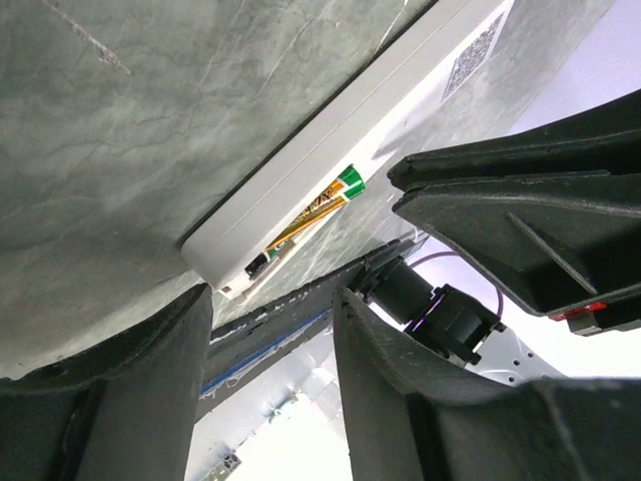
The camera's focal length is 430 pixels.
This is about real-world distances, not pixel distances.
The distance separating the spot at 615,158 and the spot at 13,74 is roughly 7 inches.
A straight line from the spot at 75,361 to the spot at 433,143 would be 12 inches long.
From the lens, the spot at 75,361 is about 3 inches away.
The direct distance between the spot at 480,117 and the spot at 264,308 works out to 10 inches.
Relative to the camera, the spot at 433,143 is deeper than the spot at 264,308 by 2 inches.
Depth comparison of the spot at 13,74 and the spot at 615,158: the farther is the spot at 615,158.
